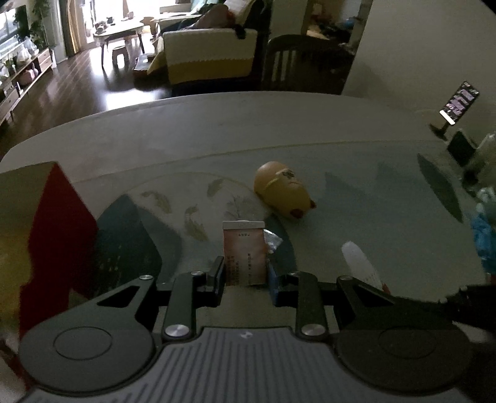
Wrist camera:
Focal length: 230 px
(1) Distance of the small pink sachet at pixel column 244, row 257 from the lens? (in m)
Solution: approximately 0.151 m
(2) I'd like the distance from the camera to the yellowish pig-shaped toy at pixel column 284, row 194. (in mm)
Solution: approximately 252 mm
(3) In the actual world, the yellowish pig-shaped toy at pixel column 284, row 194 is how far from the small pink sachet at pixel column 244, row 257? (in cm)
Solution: approximately 12.0 cm
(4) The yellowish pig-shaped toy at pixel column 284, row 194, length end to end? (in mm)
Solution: approximately 76 mm
